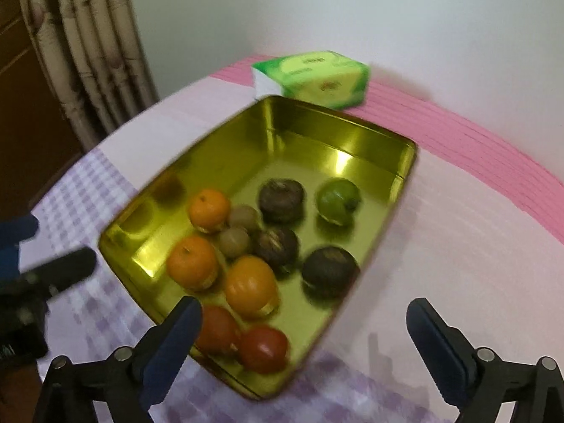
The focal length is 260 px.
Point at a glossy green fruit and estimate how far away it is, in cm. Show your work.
Position in the image: (338, 197)
Endpoints: (328, 221), (346, 179)
Size in the image = √((346 - 328)² + (221 - 179)²) = 46 px
Physical size ≈ 3.7 cm
Distance from the camera = focal length · physical size / size in the image = 260 · 3.7 / 46 = 20.9 cm
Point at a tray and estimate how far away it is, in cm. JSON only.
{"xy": [307, 144], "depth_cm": 28.1}
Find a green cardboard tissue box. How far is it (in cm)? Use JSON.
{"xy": [326, 79], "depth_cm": 28.1}
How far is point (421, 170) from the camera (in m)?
0.26
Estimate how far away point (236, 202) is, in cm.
23.5
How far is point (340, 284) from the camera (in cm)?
16.1
